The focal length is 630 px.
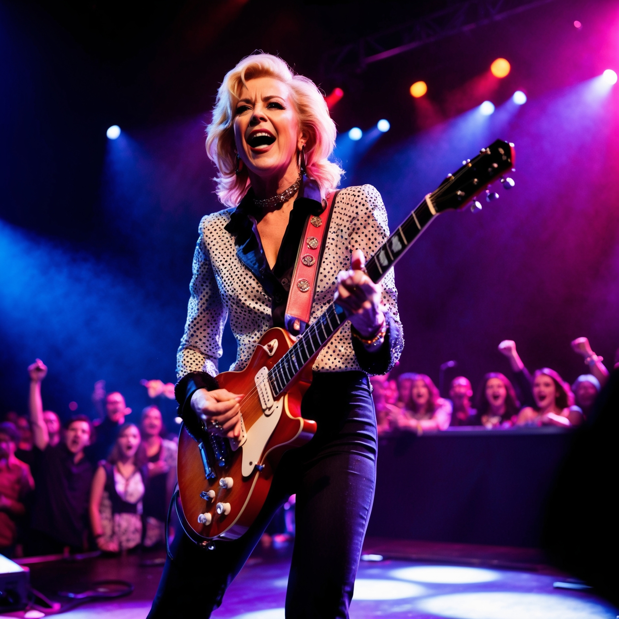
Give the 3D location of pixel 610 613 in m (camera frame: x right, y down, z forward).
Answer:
(2.21, 2.23, 4.62)

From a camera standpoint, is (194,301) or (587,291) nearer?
(194,301)

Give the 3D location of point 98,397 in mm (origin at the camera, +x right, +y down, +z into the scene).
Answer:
(-3224, 1348, 9633)

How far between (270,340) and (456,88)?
1034 cm

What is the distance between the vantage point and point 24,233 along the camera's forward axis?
32.6ft

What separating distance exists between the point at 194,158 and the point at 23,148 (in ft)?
8.98

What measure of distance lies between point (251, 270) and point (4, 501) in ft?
20.3

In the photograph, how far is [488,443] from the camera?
7254 mm

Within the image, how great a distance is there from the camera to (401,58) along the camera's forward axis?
11.2 m

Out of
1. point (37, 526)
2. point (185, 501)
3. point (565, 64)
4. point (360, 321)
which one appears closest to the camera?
point (360, 321)

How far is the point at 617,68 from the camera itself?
10.1m

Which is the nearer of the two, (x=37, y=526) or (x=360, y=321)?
(x=360, y=321)

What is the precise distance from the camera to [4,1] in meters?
8.81

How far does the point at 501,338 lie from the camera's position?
41.7 feet

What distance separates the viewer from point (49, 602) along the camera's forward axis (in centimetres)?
518

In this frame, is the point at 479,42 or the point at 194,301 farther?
the point at 479,42

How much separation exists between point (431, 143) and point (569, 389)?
564 centimetres

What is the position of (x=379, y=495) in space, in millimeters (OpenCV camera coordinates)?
(926, 2450, 8289)

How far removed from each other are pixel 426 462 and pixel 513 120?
22.3 ft

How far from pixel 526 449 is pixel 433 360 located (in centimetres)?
627

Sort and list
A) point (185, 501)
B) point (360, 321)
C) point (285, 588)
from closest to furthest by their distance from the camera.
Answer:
point (360, 321) → point (185, 501) → point (285, 588)

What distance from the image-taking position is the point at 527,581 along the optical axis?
579 centimetres

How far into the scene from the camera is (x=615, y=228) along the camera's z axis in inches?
455
